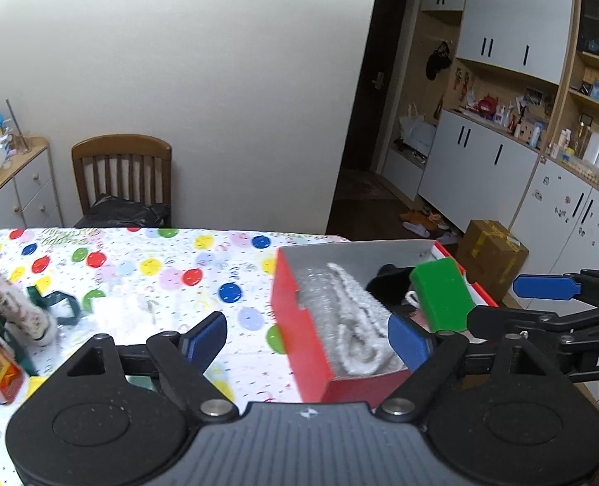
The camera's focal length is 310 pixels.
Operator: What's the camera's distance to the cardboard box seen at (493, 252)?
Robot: about 144.6cm
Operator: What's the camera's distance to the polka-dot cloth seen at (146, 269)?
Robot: about 46.3cm
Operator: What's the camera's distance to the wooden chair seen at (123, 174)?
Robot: about 104.0cm
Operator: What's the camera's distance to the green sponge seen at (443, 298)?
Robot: about 36.1cm
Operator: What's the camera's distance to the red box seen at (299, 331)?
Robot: about 32.5cm
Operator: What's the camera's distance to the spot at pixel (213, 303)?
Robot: about 43.2cm
